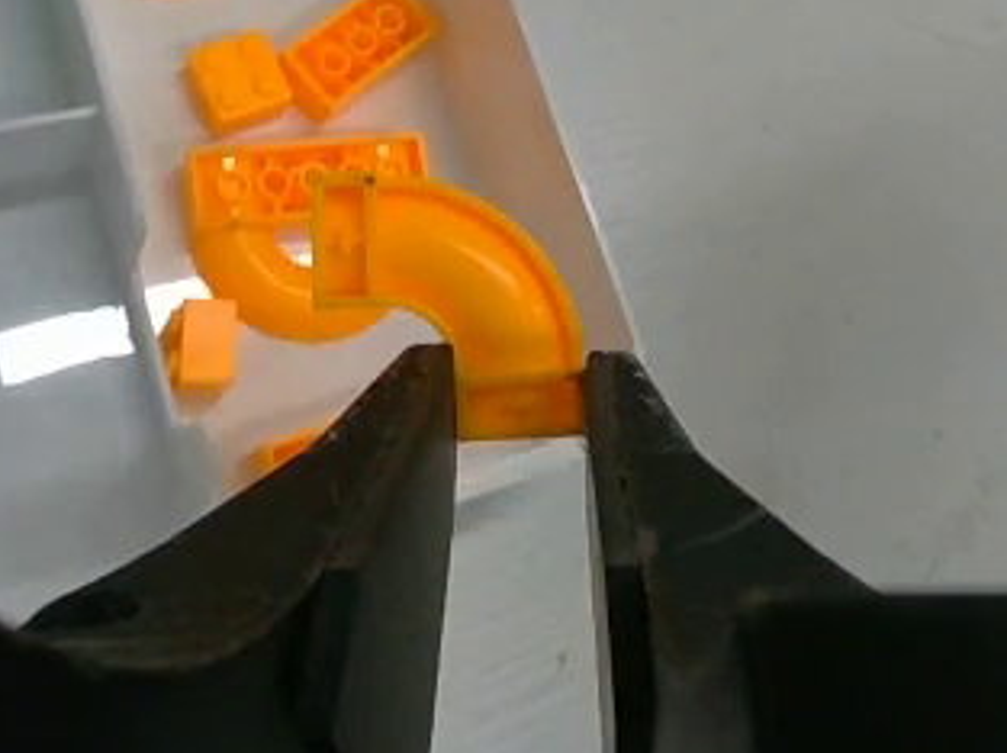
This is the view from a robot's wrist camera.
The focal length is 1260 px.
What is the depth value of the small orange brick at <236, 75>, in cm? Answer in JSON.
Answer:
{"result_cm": 25}
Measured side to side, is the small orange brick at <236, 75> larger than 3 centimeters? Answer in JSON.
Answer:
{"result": false}
